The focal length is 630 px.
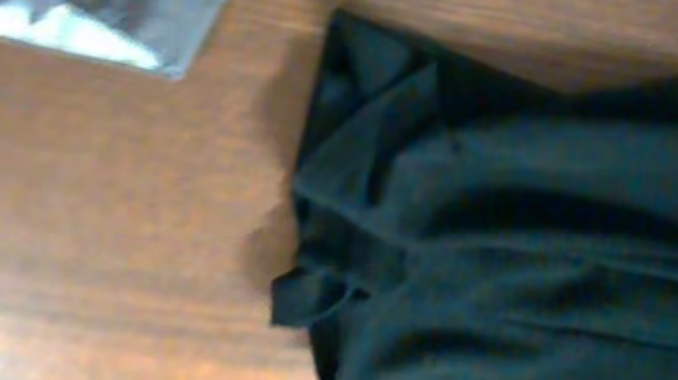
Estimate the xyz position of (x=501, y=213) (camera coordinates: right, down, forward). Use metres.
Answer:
(0.076, 0.011, 0.313)

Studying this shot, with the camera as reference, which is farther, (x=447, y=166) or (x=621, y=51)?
(x=621, y=51)

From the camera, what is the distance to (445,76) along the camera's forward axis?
311mm

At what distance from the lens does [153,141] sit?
11.99 inches

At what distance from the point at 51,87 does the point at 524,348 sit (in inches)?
10.84

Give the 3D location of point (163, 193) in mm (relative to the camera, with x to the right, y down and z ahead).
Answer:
(-89, 2, 310)

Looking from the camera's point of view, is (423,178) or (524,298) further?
(524,298)

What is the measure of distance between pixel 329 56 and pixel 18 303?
20.5cm

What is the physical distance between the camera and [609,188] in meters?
0.329

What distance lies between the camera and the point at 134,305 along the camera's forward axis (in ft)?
1.046

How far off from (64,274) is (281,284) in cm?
11.3

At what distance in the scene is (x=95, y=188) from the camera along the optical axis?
305 mm

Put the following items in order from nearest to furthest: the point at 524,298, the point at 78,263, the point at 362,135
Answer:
1. the point at 362,135
2. the point at 78,263
3. the point at 524,298

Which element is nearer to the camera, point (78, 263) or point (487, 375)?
point (78, 263)

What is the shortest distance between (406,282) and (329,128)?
0.088 m

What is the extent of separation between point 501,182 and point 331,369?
0.420 feet

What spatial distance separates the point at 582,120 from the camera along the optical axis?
316 millimetres

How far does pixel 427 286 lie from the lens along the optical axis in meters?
0.325

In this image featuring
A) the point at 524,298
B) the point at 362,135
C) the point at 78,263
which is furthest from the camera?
the point at 524,298

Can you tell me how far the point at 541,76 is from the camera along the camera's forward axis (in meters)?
0.327

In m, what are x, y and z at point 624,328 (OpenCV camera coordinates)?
(0.147, 0.073, 0.345)

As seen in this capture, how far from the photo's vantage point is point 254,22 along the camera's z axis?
0.301 m

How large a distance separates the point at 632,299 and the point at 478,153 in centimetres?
11.7
